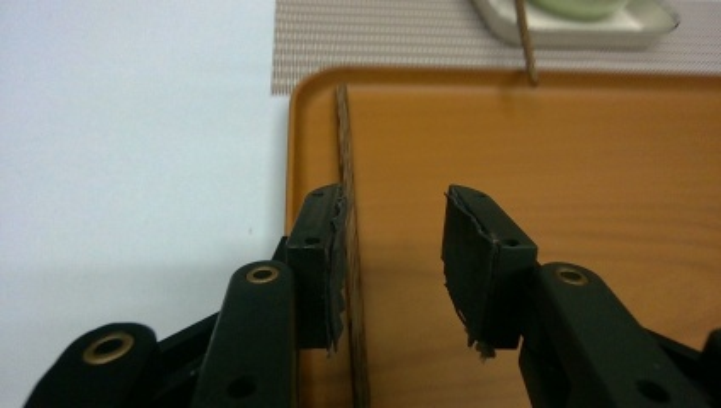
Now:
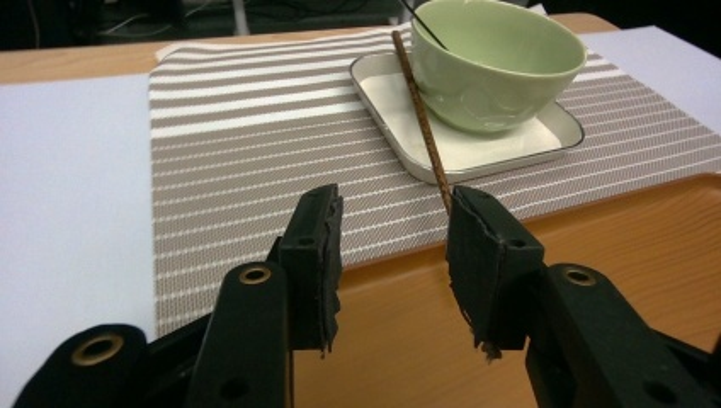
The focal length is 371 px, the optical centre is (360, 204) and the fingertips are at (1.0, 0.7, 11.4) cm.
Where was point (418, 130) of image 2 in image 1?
[509, 5]
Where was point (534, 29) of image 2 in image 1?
out of view
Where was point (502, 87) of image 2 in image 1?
out of view
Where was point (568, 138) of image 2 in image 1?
[660, 27]
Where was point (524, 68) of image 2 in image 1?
out of view
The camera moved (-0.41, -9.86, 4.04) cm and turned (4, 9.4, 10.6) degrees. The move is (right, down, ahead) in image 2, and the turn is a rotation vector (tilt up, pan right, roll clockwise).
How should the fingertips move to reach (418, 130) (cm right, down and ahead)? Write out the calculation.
Same point in image 1: (509, 5)
Lens distortion: small
With the camera's turn undone = (509, 5) rotated by (-4, -9.4, -10.6) degrees = (405, 28)
Disparity in y = 28 - 130 = -102 px
Pixels from centre = 28 - 204 = -176 px
Depth = (focal length * move down - pixels from centre * move ahead) / disparity = (371 * (-9.86) - (-176) * 4.04) / (-102) = (-3658.06 - (-711.04)) / (-102) = -2947.02 / (-102) = 28.9 cm
Right of the camera = (x - centre x) * depth / focal length = (418 - 360) * 28.9 / 371 = 4.5 cm
Down from the camera = (y - centre y) * depth / focal length = (130 - 204) * 28.9 / 371 = -5.8 cm
From the fingertips = (right, down, depth) - fingertips = (4.5, -5.8, 28.9) - (1.0, 0.7, 11.4) = (3.5, -6.5, 17.5) cm
Would the fingertips close on that exact spot? no
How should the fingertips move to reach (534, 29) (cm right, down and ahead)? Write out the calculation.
Same point in image 1: out of view, so can't triangulate
Depth by eye ~ 28.9 cm
Right of the camera ~ 13.7 cm
Down from the camera ~ -13.8 cm
From the fingertips = (right, down, depth) - fingertips = (13.7, -13.8, 28.9) - (1.0, 0.7, 11.4) = (12.7, -14.5, 17.5) cm
Would the fingertips close on that exact spot? no
